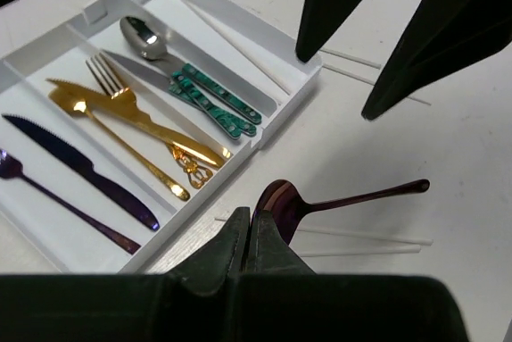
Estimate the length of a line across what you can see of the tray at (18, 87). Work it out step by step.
Real size ≈ 35.9 cm
Opposite edges: (12, 223), (227, 0)
Apparent size = √((227 − 12)² + (223 − 0)²) = 310 px
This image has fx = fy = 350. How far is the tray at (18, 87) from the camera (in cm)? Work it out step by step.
Distance = focal length × real size ÷ apparent size = 350 × 35.9 ÷ 310 = 40.5 cm
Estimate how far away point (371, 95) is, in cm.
18.7
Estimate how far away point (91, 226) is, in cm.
33.7
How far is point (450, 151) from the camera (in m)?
0.437
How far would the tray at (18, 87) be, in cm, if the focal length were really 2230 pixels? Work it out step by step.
Distance = focal length × real size ÷ apparent size = 2230 × 35.9 ÷ 310 = 258.2 cm
